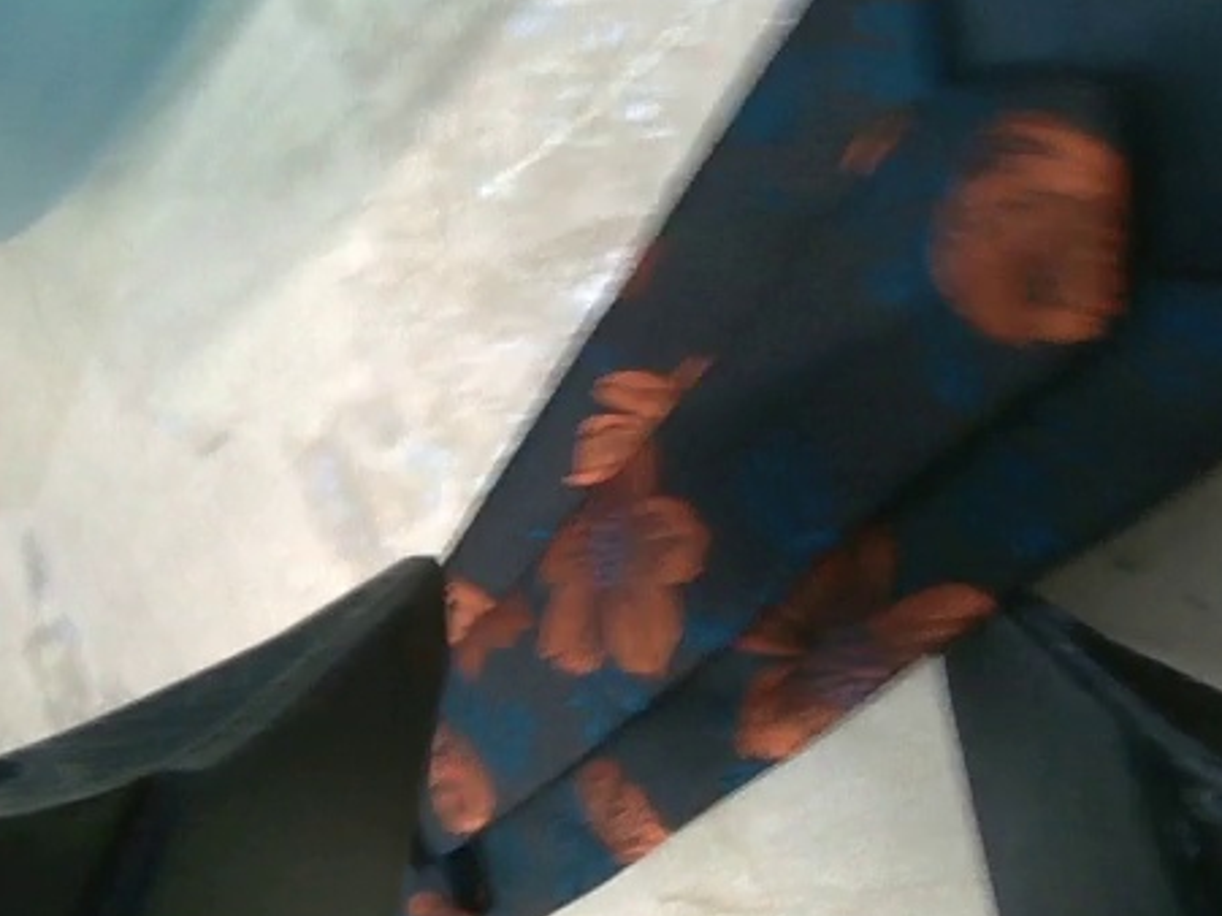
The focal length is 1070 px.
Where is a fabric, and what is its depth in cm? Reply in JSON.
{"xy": [930, 334], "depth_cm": 11.5}
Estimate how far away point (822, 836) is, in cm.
18.4
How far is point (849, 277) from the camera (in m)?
0.121
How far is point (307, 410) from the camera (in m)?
0.220
